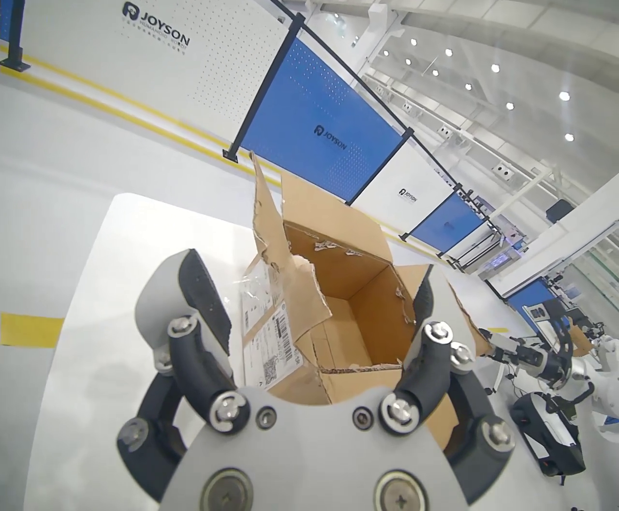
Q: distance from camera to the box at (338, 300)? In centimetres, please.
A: 58.5 centimetres
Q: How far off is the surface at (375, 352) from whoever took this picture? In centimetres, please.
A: 50.6 centimetres
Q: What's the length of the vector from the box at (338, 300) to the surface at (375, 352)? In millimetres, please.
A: 148 millimetres
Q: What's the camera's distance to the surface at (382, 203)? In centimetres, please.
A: 301.0 centimetres
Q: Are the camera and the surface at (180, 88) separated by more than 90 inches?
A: no
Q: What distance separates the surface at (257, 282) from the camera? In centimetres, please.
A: 36.8 centimetres
